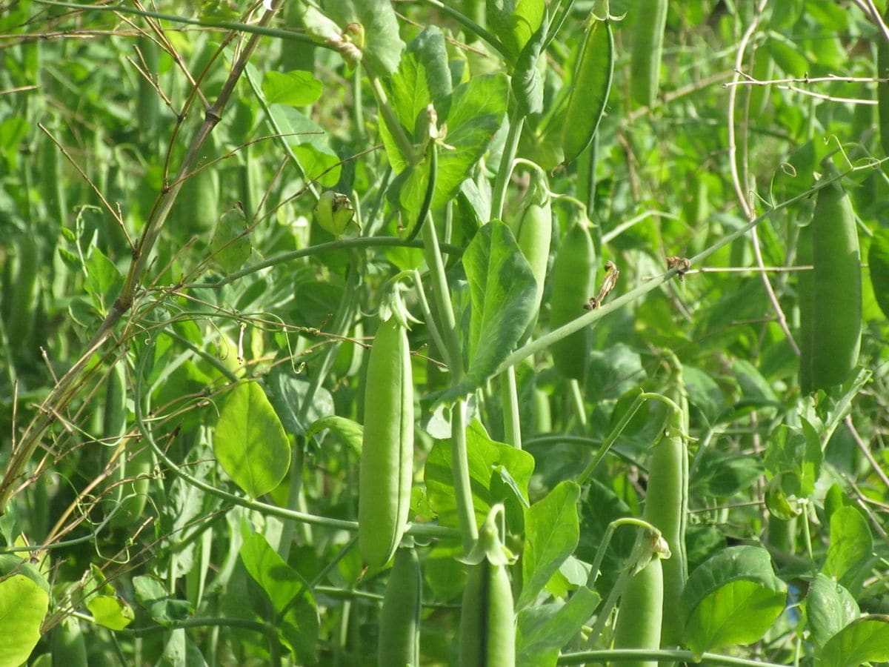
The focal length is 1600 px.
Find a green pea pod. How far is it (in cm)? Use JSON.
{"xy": [387, 446], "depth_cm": 48.1}
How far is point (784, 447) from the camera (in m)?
0.60
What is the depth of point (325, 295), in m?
0.70
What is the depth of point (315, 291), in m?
0.70
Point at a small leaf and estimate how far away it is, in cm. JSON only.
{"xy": [547, 538], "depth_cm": 50.1}
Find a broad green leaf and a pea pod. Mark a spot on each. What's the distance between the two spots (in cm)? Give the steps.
Broad green leaf: pixel (495, 301), depth ~ 49.8 cm
Pea pod: pixel (670, 516), depth ~ 54.6 cm
Difference across the image ~ 9.5 cm
Depth difference = 54.6 - 49.8 = 4.8 cm
Straight-line distance = sqrt(difference across the image**2 + depth difference**2) = sqrt(9.5**2 + 4.8**2) = 10.6 cm
